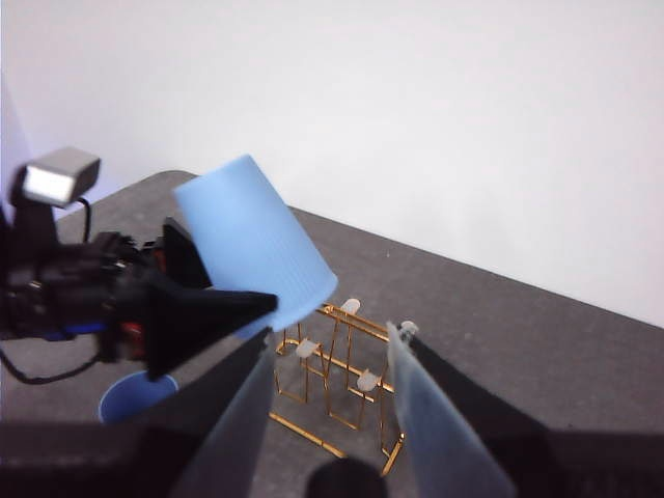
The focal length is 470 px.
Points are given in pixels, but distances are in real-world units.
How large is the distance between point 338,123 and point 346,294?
332mm

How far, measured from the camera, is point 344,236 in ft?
3.209

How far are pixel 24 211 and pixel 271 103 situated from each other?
676mm

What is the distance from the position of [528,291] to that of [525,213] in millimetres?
149

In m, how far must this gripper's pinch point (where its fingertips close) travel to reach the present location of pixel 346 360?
0.591

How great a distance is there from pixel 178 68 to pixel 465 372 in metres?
0.843

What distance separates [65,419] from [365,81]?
2.281 ft

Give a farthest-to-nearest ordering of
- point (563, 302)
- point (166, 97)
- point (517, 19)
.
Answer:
1. point (166, 97)
2. point (563, 302)
3. point (517, 19)

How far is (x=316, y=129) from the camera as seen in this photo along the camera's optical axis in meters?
0.935

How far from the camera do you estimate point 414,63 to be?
0.784 metres

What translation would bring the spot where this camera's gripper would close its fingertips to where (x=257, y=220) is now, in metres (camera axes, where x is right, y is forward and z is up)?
(-0.060, 0.206, 0.046)

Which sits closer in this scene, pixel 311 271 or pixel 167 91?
pixel 311 271

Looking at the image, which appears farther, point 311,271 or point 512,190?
point 512,190

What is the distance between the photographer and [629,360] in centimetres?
73.1

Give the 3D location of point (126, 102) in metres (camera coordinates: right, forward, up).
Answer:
(-0.512, 1.126, 0.348)

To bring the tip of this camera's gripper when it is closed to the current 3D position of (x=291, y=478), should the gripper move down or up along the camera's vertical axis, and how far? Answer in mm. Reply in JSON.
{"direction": "down", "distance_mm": 249}

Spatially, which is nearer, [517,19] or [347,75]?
[517,19]

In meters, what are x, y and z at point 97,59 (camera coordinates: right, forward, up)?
(-0.568, 1.098, 0.440)

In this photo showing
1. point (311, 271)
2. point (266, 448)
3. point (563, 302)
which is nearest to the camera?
point (311, 271)

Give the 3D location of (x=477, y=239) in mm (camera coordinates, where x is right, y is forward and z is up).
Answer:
(261, 889, 16)

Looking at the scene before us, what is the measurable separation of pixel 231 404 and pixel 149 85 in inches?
44.84

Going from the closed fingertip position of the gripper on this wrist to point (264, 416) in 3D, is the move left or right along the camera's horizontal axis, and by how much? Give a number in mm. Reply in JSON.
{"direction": "left", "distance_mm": 18}

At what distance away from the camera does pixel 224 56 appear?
3.113 feet

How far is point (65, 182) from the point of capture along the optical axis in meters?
0.335

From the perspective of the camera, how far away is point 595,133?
70.5cm

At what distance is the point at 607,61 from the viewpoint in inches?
25.76

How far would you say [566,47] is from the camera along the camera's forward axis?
2.197ft
